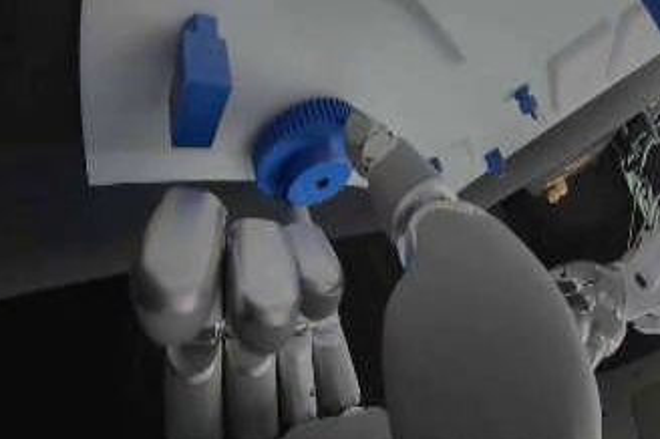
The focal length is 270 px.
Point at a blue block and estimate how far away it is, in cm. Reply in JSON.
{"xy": [200, 79], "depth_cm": 5.1}
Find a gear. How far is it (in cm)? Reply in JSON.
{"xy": [304, 154], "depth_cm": 11.5}
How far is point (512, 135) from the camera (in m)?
0.250
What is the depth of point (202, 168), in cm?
11.5
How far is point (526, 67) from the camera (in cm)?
14.2
